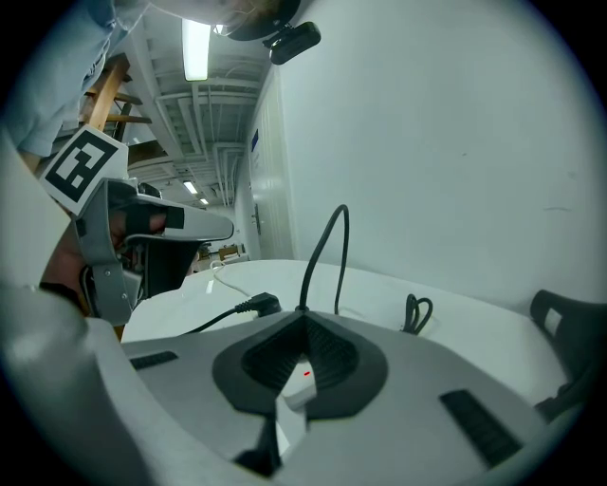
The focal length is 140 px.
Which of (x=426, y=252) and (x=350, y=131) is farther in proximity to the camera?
(x=350, y=131)

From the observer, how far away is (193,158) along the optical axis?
4.913ft

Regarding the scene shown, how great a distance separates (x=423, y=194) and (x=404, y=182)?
0.043 metres

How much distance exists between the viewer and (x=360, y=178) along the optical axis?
31.8 centimetres

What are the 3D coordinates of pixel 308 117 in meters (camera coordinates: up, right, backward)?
(0.449, 0.010, -0.424)

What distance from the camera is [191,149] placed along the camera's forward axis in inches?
54.22

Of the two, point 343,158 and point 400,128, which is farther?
point 343,158

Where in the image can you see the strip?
(297, 387)

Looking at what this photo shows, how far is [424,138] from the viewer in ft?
0.583

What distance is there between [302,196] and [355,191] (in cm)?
26.8

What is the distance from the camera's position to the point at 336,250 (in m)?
0.452

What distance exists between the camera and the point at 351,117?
0.290 m

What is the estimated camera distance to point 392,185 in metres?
0.257

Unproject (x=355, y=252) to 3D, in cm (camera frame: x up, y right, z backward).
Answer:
(-2.9, 13.4, -37.7)

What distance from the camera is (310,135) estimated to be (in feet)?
1.433

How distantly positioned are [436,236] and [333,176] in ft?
1.002

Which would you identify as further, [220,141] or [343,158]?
[220,141]

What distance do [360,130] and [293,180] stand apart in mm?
365
